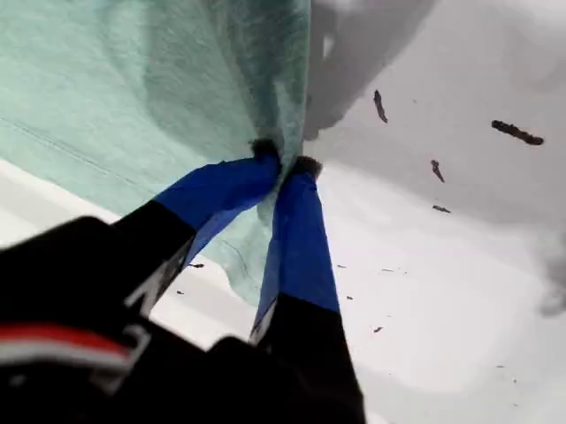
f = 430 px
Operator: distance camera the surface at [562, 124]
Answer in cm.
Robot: 12.4 centimeters
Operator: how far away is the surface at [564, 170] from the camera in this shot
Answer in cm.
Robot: 13.1 centimeters
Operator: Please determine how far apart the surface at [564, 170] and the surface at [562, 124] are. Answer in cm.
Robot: 1.6 centimeters
